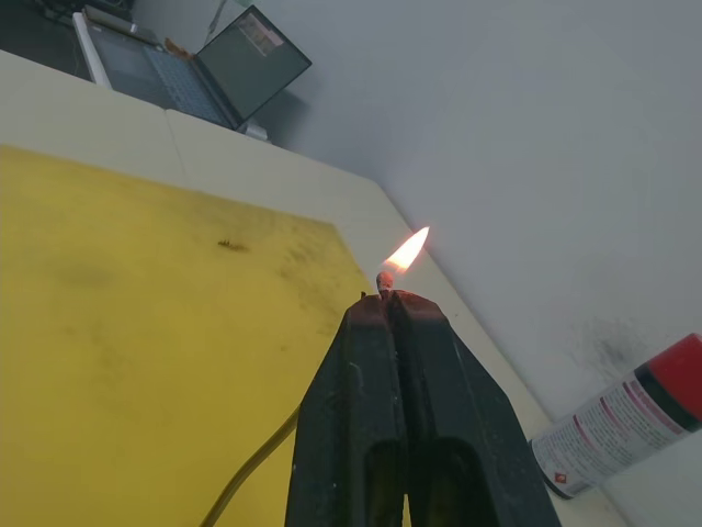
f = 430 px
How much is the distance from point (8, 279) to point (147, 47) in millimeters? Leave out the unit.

1021

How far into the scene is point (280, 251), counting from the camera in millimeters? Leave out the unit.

416

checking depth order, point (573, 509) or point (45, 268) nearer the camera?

point (45, 268)

